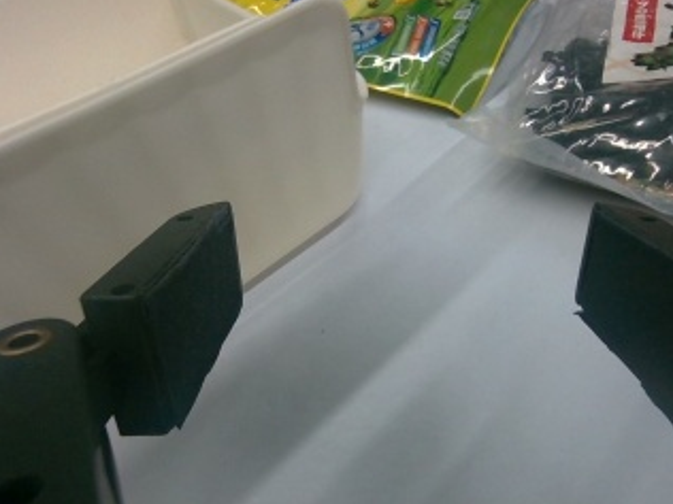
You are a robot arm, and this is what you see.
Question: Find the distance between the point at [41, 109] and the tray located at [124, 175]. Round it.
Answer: Approximately 17 centimeters

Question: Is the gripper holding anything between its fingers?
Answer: No, there is nothing between the gripper's fingers.

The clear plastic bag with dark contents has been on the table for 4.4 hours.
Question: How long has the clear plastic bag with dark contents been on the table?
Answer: It has been on the table for 4.4 hours.

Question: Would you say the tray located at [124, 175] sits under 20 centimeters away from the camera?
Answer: Yes

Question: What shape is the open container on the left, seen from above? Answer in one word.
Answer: Rectangular

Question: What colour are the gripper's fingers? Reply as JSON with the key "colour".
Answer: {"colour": "black"}

